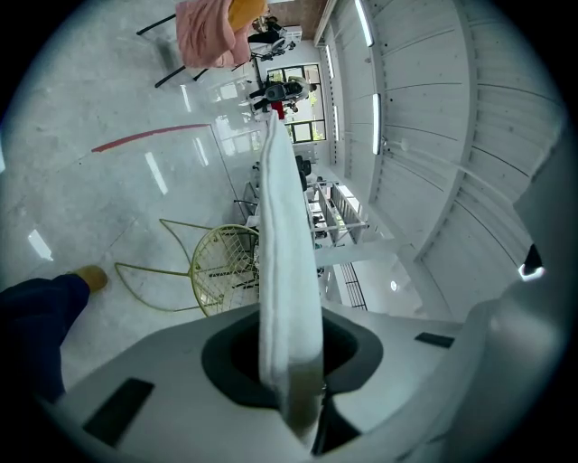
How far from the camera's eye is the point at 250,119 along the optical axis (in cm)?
237.3

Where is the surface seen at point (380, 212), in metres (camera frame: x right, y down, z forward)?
(2.023, -0.379, 2.652)

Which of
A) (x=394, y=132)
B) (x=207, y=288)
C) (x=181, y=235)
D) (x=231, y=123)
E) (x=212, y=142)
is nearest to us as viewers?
(x=181, y=235)

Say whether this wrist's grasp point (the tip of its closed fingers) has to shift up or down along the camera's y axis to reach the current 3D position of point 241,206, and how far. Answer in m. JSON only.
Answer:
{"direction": "up", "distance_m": 0.354}

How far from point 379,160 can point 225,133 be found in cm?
283.1

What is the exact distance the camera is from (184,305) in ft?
2.098

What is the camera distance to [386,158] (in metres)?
2.171

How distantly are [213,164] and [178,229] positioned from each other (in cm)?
74.5

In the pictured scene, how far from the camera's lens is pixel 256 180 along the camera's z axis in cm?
247.8

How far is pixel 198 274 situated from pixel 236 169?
1.352 metres

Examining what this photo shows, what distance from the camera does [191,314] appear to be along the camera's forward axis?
2.210 ft

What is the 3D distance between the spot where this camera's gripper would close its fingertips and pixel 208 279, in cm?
105.1

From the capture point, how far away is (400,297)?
4.988 meters

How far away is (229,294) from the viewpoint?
116.1 centimetres

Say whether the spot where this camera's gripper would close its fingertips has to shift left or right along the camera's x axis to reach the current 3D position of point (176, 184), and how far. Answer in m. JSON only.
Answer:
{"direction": "left", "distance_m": 0.711}

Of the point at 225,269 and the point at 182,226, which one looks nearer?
the point at 182,226

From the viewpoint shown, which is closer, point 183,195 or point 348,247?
point 183,195

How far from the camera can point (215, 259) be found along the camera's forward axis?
1.035 m

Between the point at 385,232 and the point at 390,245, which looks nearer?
the point at 390,245

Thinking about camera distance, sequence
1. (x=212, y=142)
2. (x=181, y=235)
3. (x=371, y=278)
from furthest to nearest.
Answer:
(x=371, y=278) → (x=212, y=142) → (x=181, y=235)

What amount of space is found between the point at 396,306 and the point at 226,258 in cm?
767.4

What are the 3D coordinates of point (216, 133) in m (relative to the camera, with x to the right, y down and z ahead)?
(-0.750, -1.007, 1.142)

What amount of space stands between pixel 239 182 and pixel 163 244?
1.335 meters

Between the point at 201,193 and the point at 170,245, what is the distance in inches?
19.56

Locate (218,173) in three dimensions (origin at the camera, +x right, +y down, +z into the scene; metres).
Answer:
(-0.690, -0.560, 1.194)

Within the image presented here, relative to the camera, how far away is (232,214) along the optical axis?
4.662 ft

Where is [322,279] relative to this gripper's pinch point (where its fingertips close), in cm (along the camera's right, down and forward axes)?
(222.2, 318.3, 831.6)
